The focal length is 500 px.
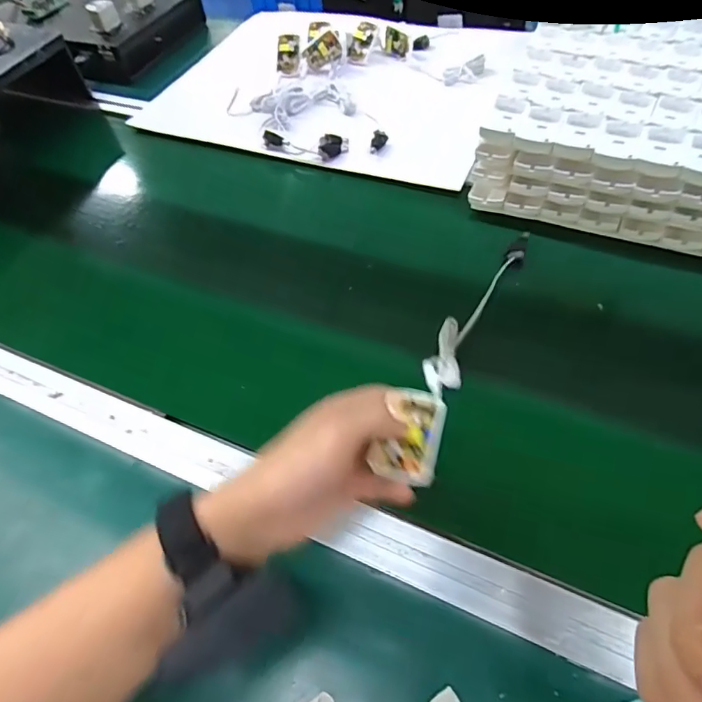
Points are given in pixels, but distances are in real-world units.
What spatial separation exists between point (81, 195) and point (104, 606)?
2.515ft

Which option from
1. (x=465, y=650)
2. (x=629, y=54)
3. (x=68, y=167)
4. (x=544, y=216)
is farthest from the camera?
(x=68, y=167)

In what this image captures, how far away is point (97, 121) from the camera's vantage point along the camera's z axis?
0.806 meters

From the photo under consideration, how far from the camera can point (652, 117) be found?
1.779 feet

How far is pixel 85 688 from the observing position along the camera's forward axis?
246 mm

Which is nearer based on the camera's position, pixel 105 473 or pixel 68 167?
pixel 105 473

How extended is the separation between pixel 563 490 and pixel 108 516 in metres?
0.404

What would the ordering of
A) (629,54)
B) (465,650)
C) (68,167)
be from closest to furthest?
(465,650) → (629,54) → (68,167)

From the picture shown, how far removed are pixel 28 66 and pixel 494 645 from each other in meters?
0.908

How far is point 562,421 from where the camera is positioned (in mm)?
489

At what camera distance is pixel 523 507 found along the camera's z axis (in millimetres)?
482

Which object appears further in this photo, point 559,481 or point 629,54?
point 629,54

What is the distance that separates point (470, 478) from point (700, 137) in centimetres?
40.4

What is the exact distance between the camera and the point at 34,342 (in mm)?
782

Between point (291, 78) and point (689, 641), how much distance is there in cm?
83.4

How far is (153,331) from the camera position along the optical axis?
86.7 cm

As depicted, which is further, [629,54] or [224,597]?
[629,54]

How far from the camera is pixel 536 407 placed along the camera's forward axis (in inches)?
19.95

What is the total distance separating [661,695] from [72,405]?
1.581ft

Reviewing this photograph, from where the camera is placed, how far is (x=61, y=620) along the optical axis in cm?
25.2

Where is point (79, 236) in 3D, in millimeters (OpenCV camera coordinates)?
(-462, -194, 840)

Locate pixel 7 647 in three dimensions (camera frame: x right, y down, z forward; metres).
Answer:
(-0.170, 0.147, 0.244)

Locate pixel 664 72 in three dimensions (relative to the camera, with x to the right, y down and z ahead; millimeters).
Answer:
(355, -316, 567)
